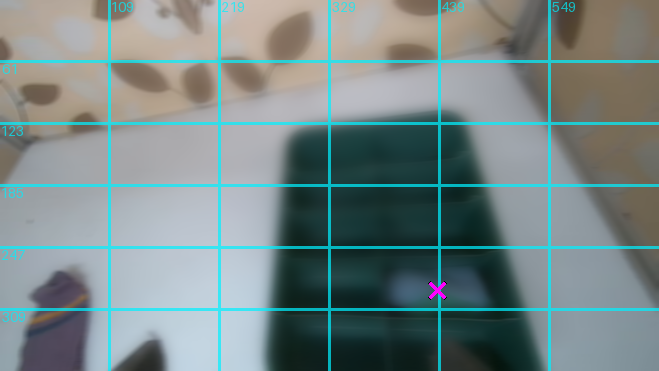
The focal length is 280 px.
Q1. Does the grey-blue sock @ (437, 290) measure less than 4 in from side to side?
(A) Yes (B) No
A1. A

